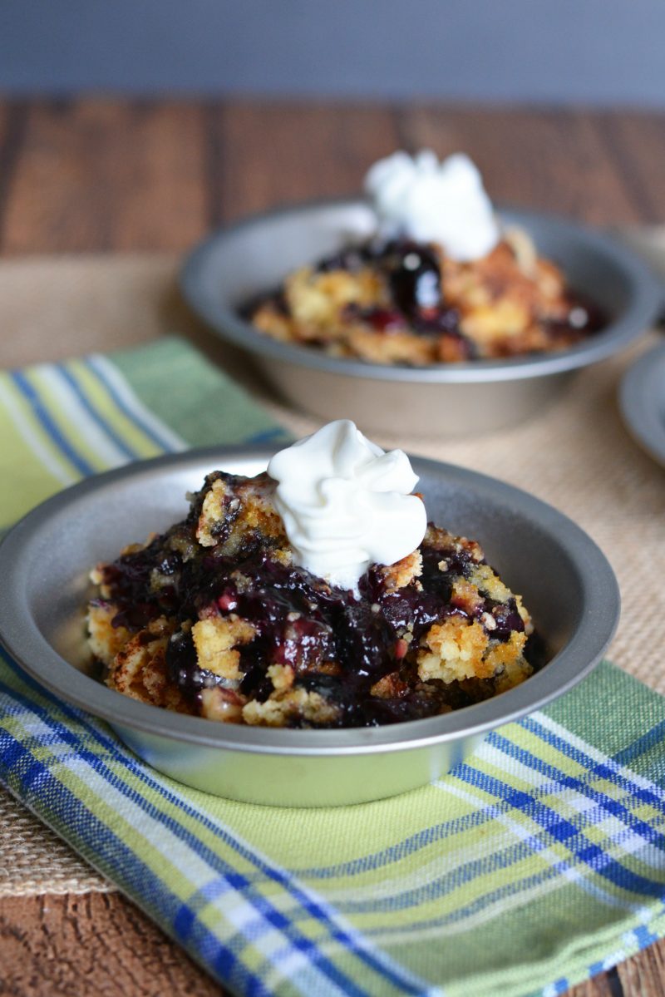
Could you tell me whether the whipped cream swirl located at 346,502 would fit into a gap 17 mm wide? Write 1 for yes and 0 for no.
0
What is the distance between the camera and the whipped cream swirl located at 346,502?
About 15.2 in
